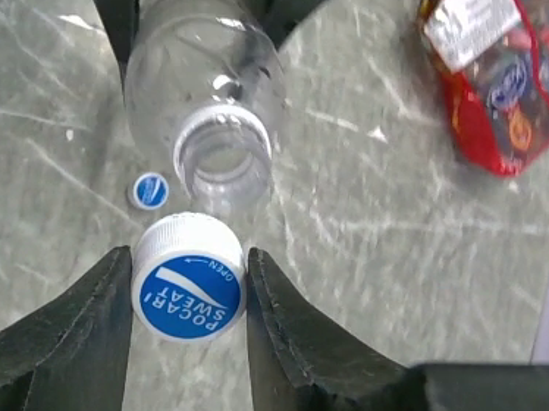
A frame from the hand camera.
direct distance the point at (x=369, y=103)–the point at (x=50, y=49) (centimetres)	30.0
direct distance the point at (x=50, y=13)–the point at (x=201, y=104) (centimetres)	30.0
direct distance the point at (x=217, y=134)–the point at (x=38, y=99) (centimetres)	29.7
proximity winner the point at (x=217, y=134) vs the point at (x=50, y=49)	point at (x=217, y=134)
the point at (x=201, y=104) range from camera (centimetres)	18.0
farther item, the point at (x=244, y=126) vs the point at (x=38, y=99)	point at (x=38, y=99)
